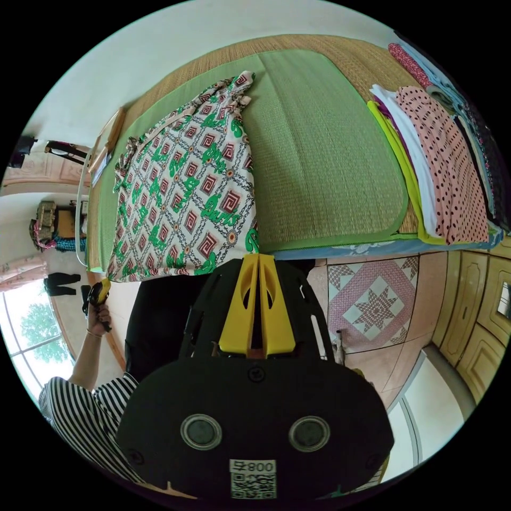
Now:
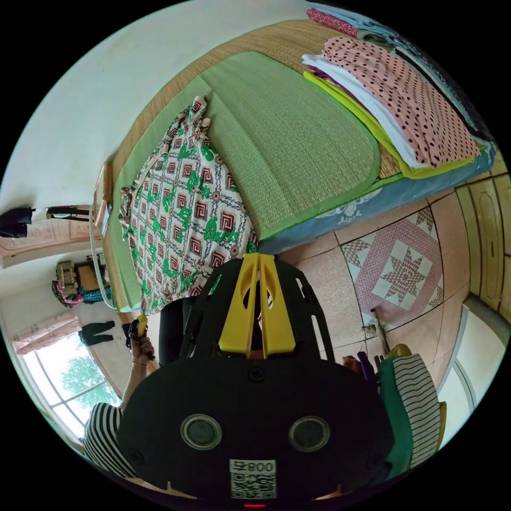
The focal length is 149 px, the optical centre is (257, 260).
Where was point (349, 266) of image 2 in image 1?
[329, 287]
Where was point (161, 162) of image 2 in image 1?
[181, 123]
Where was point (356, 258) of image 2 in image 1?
[338, 281]
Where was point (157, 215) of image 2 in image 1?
[159, 177]
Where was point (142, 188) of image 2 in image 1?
[151, 143]
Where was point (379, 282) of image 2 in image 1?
[351, 308]
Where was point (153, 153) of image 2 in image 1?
[175, 111]
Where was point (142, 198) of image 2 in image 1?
[147, 154]
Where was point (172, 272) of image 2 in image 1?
[158, 242]
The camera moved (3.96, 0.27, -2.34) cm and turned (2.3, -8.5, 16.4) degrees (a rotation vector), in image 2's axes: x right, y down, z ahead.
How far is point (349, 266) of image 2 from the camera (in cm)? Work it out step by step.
In image 1: (329, 287)
Lens distortion: too large to triangulate
Depth ≈ 78.8 cm
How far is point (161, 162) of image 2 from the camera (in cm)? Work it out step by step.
In image 1: (181, 123)
Lens distortion: too large to triangulate
Depth ≈ 40.2 cm
